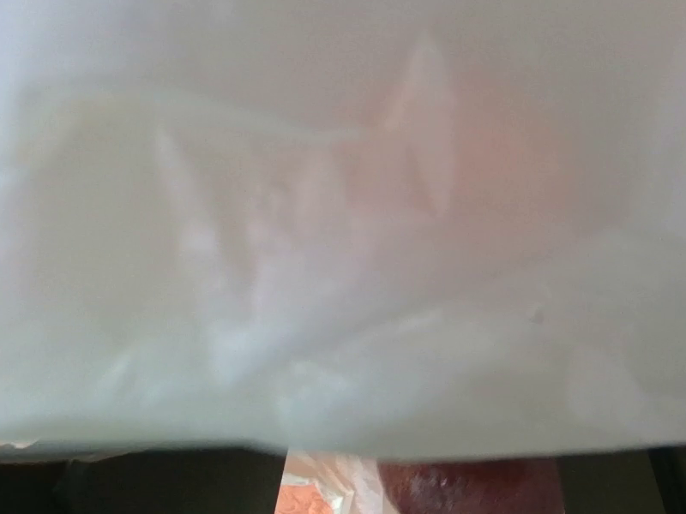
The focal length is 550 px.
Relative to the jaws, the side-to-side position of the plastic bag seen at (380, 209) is 13 millimeters left.
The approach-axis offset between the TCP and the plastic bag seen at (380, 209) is 55 millimeters.
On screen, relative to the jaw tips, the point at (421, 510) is lower.
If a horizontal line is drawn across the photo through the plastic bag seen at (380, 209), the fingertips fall below it.
